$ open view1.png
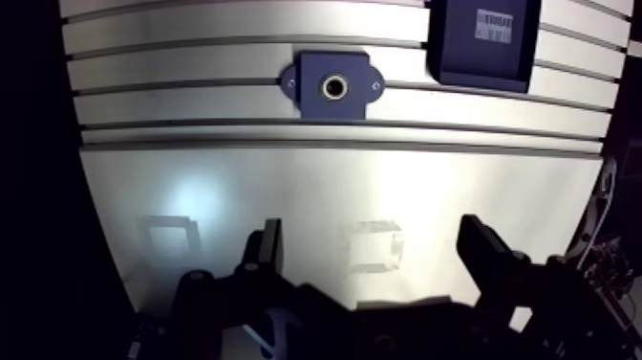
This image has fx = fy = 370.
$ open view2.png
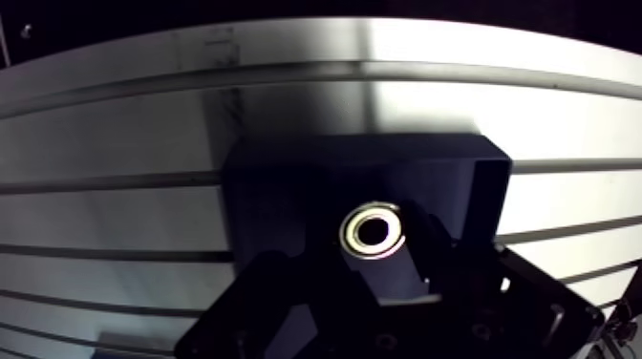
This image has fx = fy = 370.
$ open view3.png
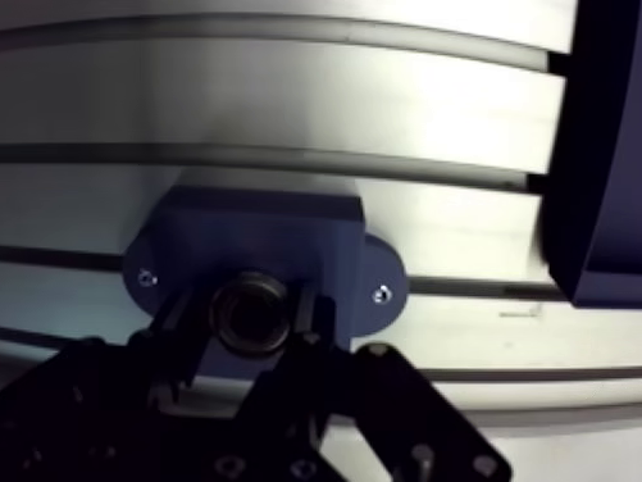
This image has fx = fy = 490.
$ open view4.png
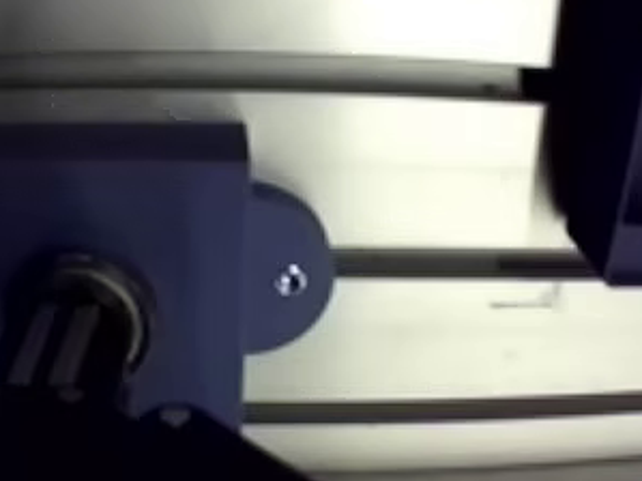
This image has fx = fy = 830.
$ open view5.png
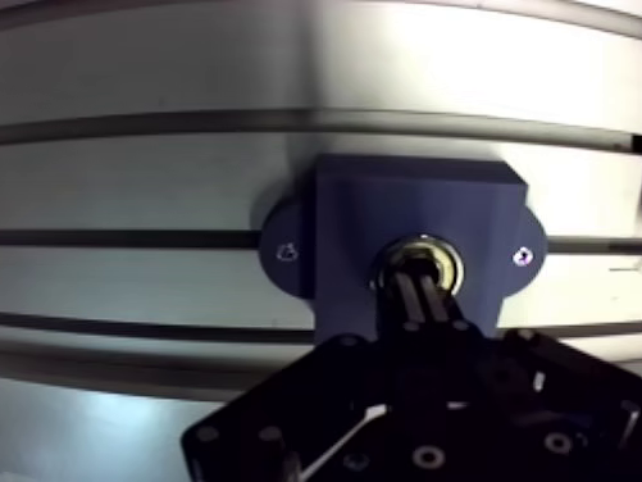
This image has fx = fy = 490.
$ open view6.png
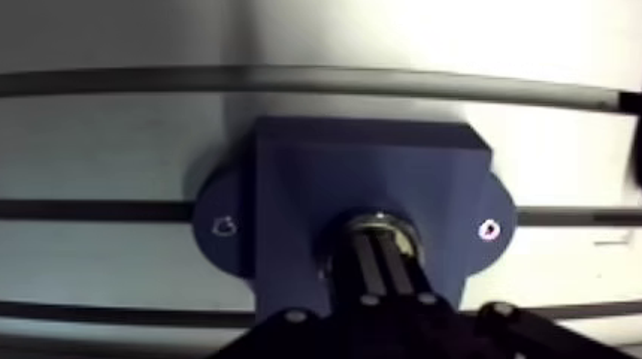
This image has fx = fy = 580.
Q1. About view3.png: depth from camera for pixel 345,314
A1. The camera is 7.3 inches from pixel 345,314.

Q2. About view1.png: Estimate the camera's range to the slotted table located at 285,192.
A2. It's 18.7 inches away.

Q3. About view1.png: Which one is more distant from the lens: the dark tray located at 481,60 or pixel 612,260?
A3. Looks like pixel 612,260.

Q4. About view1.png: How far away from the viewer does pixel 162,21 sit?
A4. Approximately 14.7 inches.

